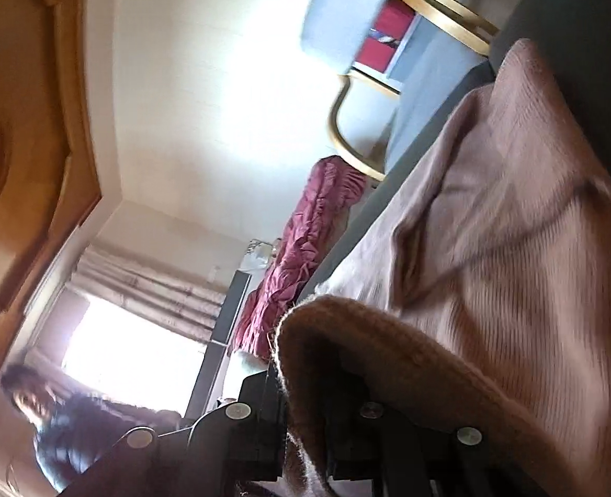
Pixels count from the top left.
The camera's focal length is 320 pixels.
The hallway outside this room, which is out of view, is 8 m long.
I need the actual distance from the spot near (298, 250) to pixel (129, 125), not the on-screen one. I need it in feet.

9.0 ft.

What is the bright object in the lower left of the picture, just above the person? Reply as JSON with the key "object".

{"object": "window"}

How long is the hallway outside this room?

8 m

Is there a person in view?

Yes, at the lower left.

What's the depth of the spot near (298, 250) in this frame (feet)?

5.6 ft.

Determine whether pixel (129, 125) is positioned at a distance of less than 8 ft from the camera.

No.

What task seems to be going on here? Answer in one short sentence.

The gripper seems to be handling or folding a piece of clothing.

